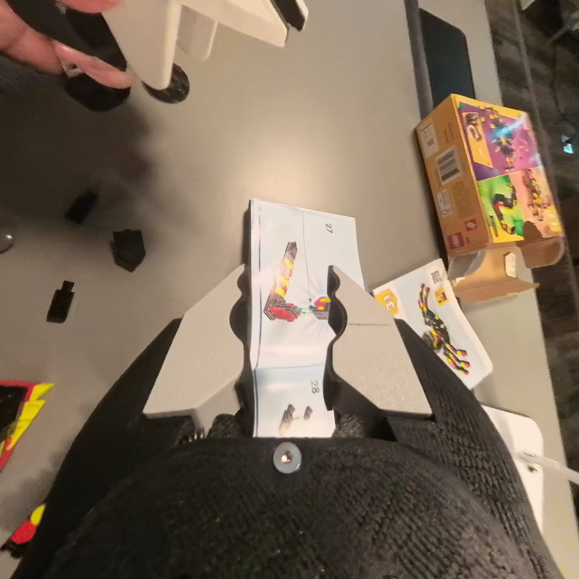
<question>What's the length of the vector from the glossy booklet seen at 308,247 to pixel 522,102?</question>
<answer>289.8 cm or so.</answer>
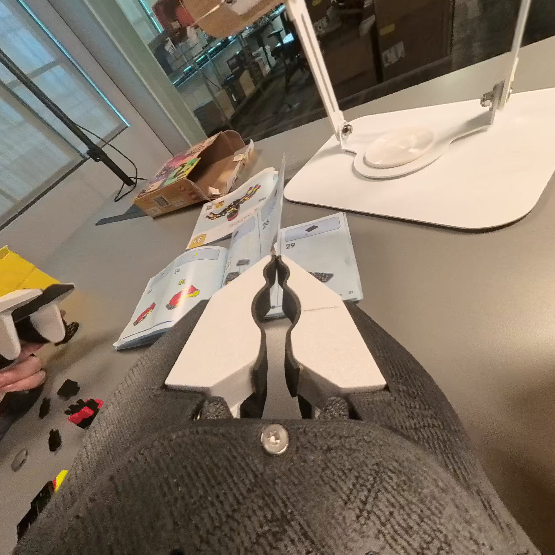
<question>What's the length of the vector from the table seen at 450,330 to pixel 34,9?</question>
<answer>400.2 cm or so.</answer>
